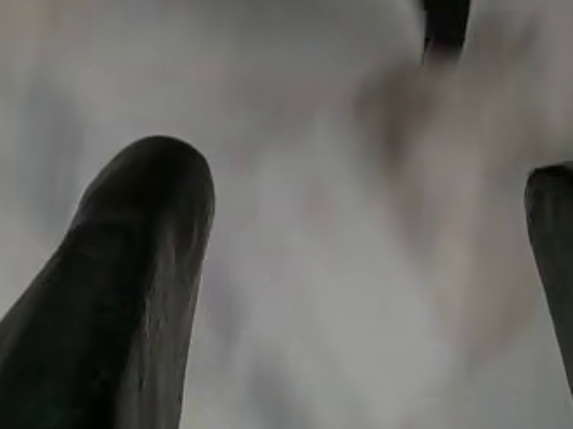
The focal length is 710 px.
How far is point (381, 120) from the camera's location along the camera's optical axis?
77.7 centimetres

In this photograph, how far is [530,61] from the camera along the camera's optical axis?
2.566 ft

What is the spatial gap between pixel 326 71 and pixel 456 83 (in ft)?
0.485

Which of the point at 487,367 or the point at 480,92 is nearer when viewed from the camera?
the point at 487,367

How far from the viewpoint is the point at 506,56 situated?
786 millimetres

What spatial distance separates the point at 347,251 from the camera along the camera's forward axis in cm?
71.9

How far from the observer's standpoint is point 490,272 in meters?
0.704

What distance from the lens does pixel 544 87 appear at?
2.536 ft

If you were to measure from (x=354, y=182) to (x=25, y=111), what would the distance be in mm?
378

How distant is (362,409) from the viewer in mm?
665

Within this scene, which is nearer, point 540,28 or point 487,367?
point 487,367

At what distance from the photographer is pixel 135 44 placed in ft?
2.666

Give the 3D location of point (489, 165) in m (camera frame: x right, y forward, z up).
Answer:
(0.219, 0.750, 0.053)

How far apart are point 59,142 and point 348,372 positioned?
40.1 cm

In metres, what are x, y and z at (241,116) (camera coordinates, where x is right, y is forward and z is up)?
(-0.049, 0.788, 0.109)

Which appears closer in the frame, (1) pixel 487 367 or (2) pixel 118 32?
(1) pixel 487 367

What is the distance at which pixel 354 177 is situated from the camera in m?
0.755

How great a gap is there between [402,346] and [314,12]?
39.6 centimetres

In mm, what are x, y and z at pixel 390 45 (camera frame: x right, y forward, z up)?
(121, 802, 195)

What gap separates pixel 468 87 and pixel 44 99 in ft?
1.571

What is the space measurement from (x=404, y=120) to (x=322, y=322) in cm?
24.3
